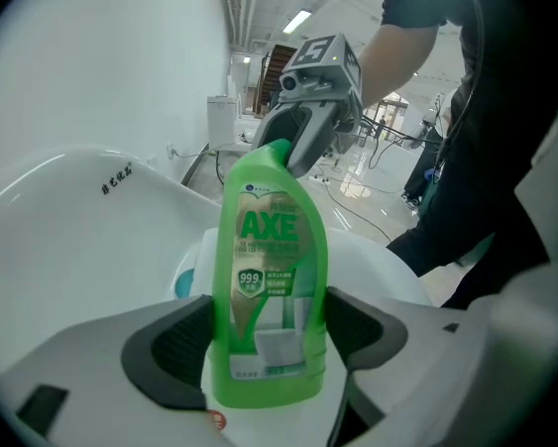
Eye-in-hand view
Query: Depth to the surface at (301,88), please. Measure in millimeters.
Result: 142
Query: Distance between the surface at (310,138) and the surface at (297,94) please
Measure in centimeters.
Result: 8.7
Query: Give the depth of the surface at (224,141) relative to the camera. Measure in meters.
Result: 1.034
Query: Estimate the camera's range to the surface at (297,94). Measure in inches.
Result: 5.9
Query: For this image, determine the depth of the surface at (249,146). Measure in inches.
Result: 44.1
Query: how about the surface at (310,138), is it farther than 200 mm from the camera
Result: no
